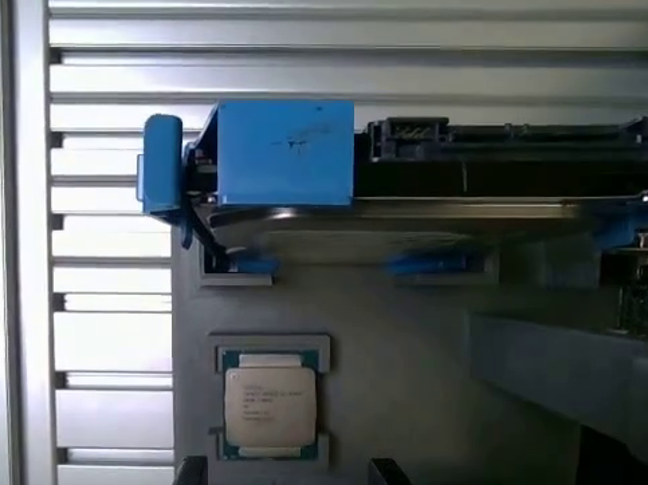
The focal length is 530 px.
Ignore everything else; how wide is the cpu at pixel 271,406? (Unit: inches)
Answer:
About 1.7 in
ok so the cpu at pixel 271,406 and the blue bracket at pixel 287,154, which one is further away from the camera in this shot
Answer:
The cpu
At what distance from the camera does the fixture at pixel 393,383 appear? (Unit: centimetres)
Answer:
About 25.3 cm
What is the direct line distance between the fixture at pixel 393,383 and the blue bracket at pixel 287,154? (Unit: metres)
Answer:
About 0.179 m
